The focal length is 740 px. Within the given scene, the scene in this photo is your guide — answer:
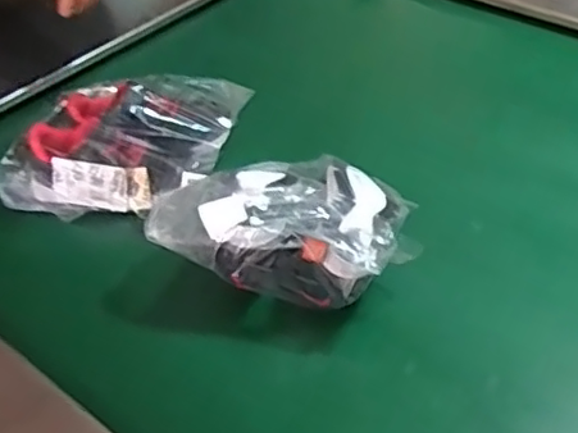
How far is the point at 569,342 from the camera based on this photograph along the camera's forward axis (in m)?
0.614

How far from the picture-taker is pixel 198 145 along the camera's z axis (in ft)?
2.802

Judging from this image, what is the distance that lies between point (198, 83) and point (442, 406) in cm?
50.2

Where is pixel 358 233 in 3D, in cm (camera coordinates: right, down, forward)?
(6.2, 1.6, 64.6)

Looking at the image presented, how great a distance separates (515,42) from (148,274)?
576 millimetres

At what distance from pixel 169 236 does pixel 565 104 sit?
498 mm

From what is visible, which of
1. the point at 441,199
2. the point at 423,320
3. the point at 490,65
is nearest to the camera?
the point at 423,320

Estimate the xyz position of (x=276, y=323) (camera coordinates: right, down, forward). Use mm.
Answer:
(-10, 97, 673)

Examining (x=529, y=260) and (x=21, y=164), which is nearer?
(x=529, y=260)

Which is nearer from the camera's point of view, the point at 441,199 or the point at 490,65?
the point at 441,199

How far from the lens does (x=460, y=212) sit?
2.447 ft

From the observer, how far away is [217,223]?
634mm

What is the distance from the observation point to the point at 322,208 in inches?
25.71

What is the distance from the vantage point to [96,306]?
726 millimetres

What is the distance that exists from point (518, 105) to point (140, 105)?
43.6 cm

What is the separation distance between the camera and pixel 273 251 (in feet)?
2.052

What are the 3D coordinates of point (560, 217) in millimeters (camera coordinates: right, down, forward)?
(276, 1, 731)

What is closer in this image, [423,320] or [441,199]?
[423,320]

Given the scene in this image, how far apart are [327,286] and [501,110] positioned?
36.9 centimetres

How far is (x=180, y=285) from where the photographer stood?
0.722 meters

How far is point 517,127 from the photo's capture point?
0.840 metres

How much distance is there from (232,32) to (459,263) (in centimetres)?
61.6

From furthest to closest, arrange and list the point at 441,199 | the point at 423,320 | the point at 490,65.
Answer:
the point at 490,65 → the point at 441,199 → the point at 423,320
